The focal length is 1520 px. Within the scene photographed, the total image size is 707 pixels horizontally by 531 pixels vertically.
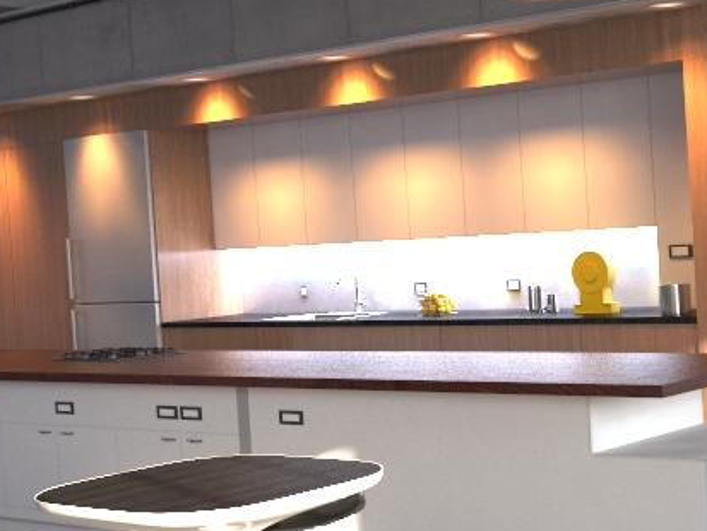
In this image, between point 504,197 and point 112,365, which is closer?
point 112,365

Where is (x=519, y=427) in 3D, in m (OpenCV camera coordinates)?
(0.70, 0.68, 6.33)

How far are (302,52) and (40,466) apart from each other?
2.89m

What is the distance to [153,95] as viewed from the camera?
11077mm

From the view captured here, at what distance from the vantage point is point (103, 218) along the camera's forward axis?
11436mm

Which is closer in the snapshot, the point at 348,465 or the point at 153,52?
the point at 348,465

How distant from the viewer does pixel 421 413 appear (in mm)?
6699

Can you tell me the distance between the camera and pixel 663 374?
608 centimetres

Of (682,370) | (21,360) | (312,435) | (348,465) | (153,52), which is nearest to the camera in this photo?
(348,465)

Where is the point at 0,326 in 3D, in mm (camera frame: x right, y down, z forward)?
(-2806, 488, 12524)

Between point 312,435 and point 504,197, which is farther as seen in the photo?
point 504,197

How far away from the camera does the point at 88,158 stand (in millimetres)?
11528

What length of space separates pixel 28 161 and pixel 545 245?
450 centimetres

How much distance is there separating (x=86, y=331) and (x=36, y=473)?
3.09m

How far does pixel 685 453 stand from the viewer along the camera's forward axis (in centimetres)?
591

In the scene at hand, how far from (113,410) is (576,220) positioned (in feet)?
9.95

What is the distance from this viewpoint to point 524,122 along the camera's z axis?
9.50 m

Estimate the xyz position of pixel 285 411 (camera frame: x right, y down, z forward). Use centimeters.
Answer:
(-32, 70, 729)

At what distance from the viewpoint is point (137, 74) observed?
10.4 metres

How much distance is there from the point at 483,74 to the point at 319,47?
102 centimetres

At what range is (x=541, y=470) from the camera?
6.26 metres

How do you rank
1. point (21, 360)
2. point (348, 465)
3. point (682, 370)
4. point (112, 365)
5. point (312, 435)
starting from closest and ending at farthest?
point (348, 465)
point (682, 370)
point (312, 435)
point (112, 365)
point (21, 360)

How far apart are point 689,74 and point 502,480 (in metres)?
2.80
